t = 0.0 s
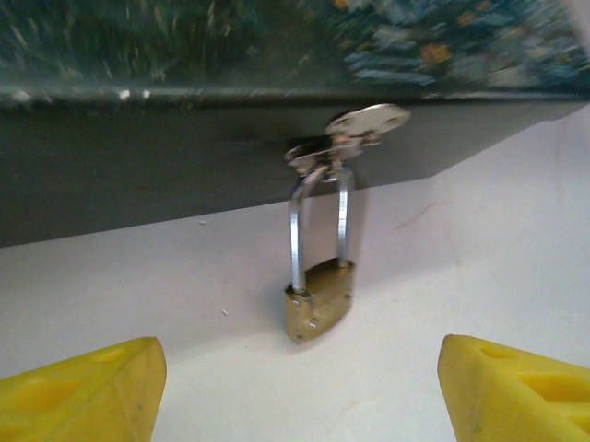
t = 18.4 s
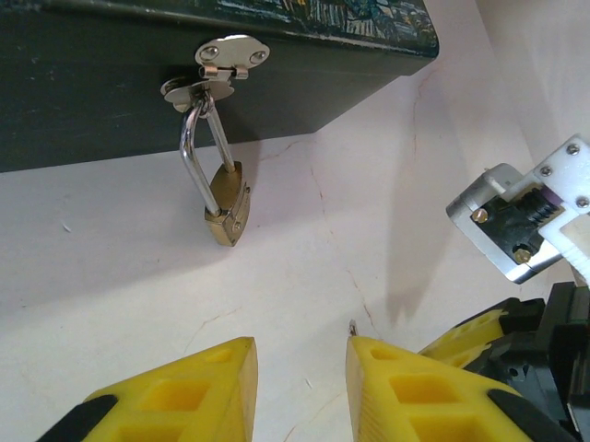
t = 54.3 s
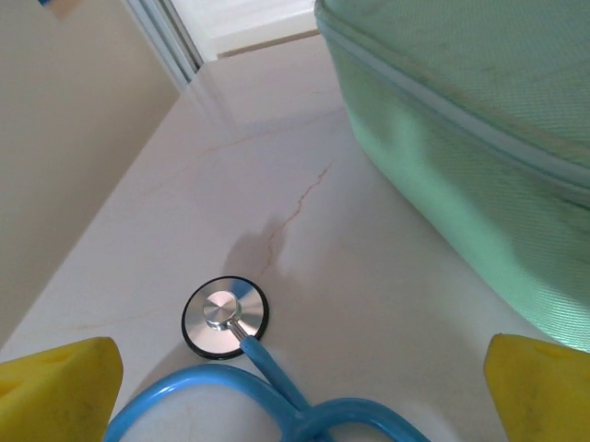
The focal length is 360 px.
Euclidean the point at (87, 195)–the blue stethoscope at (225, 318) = 26 centimetres.
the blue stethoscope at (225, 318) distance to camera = 19 centimetres.
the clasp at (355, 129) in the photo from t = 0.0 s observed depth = 9 centimetres.
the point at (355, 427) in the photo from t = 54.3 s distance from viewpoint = 14 centimetres.
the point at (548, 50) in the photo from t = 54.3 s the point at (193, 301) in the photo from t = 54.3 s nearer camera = The point at (548, 50) in the photo from t = 54.3 s.
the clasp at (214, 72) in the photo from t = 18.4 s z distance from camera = 10 centimetres.
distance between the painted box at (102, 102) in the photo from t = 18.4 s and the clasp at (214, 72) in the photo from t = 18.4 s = 3 centimetres.
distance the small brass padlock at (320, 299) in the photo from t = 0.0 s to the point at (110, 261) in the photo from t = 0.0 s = 8 centimetres.
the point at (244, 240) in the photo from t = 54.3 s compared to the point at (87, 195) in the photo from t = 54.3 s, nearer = The point at (244, 240) in the photo from t = 54.3 s.
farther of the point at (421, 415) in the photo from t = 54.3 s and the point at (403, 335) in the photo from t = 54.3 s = The point at (403, 335) in the photo from t = 54.3 s.
